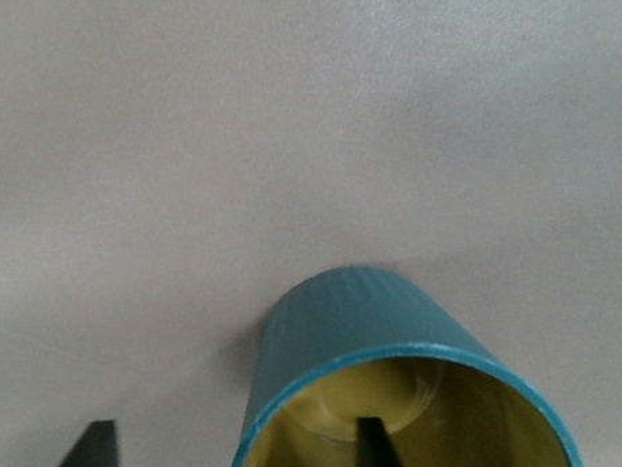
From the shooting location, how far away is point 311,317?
0.161 m

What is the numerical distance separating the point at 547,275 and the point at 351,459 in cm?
10.5

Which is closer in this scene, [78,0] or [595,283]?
[78,0]

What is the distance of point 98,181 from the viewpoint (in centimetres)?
20.2

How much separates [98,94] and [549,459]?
0.189m

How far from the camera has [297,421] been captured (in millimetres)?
210

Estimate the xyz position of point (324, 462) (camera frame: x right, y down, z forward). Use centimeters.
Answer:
(0.5, 8.6, 19.6)

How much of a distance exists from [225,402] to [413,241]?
0.102m

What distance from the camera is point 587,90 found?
7.96 inches

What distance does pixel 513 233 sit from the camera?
0.687ft

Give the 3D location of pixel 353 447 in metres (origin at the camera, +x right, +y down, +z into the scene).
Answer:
(0.017, 0.086, 0.211)

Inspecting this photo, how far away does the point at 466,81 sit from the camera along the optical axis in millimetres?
201

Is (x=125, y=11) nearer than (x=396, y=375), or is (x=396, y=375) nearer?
(x=125, y=11)

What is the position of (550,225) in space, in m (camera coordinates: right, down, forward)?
(0.092, -0.003, 0.209)

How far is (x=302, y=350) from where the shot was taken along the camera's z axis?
0.137 meters

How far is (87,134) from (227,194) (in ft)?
0.195

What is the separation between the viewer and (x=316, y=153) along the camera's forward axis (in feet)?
0.666

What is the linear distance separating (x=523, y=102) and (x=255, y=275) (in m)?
0.120

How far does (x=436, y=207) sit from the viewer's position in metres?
0.207

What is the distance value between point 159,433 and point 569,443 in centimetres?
16.2
